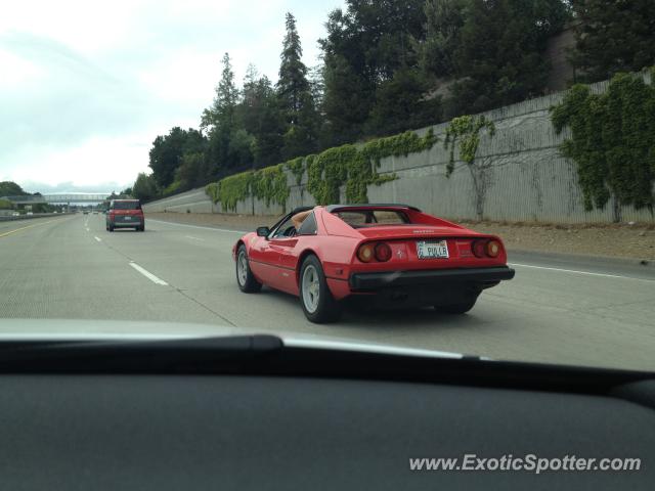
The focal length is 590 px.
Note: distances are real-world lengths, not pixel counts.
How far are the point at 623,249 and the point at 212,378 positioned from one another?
14.0 metres

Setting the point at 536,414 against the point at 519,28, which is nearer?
the point at 536,414

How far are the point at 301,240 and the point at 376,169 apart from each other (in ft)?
74.6

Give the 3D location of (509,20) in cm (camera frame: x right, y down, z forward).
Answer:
(1187, -1468, 3856)

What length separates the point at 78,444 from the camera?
1.42 metres

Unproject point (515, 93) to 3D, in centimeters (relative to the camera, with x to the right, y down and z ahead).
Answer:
(1149, -930, 3612)

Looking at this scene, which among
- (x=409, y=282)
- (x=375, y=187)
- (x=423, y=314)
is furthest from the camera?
(x=375, y=187)

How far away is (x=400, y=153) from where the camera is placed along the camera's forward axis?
27.3m

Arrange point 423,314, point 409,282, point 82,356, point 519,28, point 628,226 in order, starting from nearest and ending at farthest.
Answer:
point 82,356, point 409,282, point 423,314, point 628,226, point 519,28

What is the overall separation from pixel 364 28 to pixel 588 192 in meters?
51.5

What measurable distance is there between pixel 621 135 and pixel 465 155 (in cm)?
715

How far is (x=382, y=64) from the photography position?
61.8 meters

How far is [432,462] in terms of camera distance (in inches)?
60.4

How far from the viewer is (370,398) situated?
168 centimetres

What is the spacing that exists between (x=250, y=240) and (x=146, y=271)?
4.15m

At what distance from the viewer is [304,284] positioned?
665 centimetres

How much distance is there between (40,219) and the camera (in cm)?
7906

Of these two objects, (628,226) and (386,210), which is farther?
(628,226)

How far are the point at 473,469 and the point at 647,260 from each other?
39.5 feet

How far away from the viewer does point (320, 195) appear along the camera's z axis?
34094 millimetres

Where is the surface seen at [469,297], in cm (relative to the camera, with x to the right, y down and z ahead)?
(150, 55, 626)

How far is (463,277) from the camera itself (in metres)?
5.86
